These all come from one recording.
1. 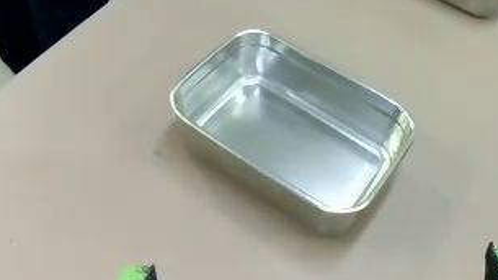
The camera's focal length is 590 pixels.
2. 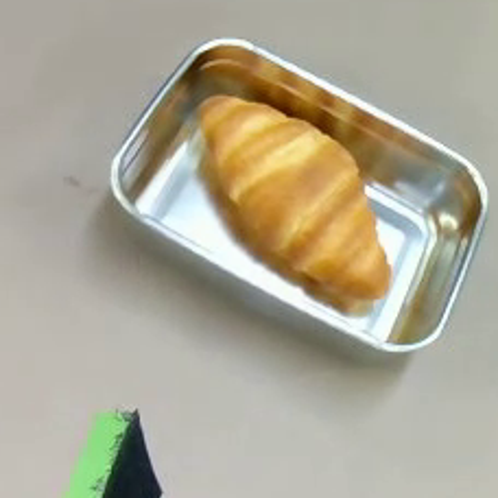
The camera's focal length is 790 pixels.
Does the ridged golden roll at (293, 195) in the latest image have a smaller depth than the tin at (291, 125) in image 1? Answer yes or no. yes
